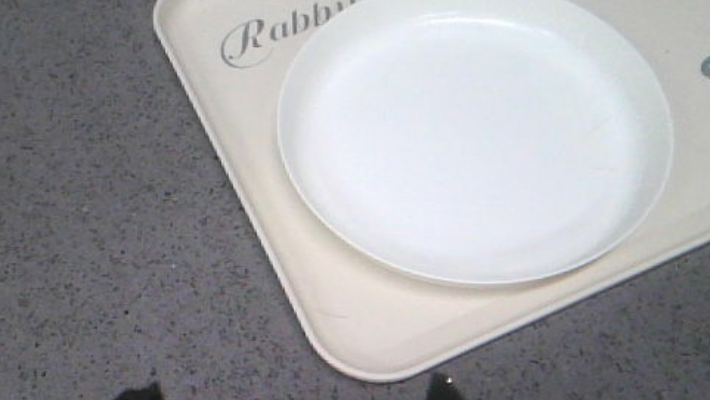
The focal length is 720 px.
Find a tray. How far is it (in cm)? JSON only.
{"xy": [232, 22], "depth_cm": 41.0}
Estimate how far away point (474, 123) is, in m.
0.365
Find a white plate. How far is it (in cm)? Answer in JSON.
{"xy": [476, 132], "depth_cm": 36.2}
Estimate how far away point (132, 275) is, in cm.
33.7
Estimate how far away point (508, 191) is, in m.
0.344
